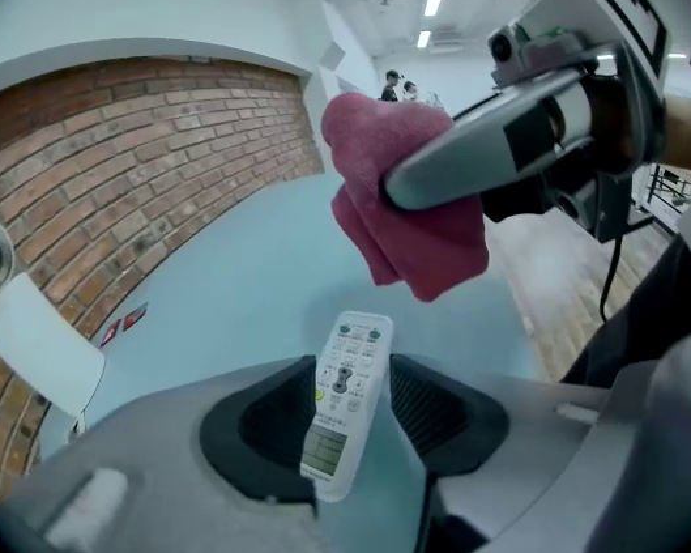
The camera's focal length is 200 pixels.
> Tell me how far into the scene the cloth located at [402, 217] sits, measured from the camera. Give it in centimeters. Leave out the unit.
11
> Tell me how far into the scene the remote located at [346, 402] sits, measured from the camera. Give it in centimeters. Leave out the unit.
12
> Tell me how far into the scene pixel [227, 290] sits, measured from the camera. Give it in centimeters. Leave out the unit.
28
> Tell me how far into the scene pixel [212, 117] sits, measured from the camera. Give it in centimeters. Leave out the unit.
58
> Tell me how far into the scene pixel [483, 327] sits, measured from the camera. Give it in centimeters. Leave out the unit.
14
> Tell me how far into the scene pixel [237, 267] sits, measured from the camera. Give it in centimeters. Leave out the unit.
32
